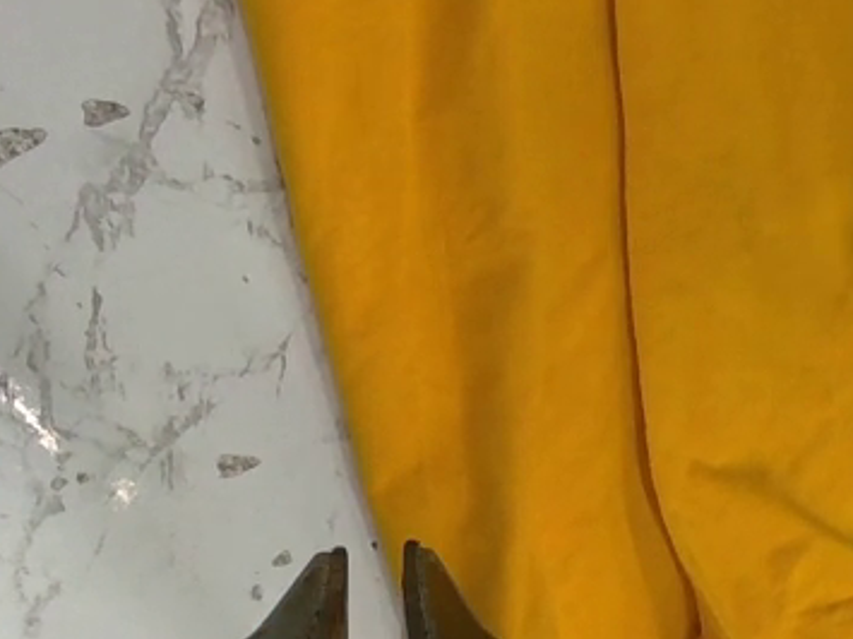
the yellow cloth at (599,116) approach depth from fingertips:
131mm
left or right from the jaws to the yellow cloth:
Right
